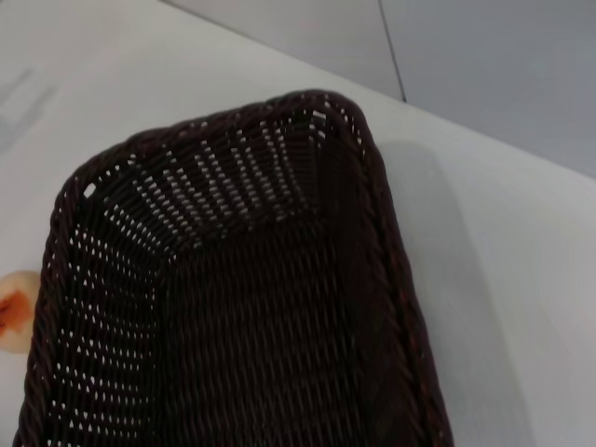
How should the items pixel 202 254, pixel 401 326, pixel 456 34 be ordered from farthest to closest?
pixel 202 254 → pixel 456 34 → pixel 401 326

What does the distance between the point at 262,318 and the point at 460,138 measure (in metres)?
0.188

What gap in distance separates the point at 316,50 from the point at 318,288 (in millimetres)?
205

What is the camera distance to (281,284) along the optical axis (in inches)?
15.04

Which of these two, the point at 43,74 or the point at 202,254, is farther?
the point at 43,74

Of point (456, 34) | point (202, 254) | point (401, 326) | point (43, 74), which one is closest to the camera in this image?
point (401, 326)

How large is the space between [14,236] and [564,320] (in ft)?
1.437

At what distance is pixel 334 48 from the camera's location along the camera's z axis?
43.9 centimetres

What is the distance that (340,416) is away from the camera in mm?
326

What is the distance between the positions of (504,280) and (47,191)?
0.395m

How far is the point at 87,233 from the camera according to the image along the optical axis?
0.355m

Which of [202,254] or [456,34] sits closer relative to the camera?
[456,34]

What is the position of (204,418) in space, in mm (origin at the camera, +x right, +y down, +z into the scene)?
(-62, 120, 351)

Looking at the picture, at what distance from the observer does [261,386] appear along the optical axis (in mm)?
350

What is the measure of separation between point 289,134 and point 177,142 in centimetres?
6.8

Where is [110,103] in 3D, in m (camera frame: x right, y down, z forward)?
(-0.187, -0.117, 0.549)

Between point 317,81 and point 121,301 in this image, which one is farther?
point 317,81

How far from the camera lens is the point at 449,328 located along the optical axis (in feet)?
1.102

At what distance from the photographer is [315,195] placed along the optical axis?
39.2 cm

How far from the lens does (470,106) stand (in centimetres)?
37.7

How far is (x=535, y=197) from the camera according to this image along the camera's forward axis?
0.360 meters

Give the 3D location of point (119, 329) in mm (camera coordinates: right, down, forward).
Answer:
(-119, 67, 365)

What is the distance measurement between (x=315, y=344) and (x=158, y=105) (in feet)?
0.950
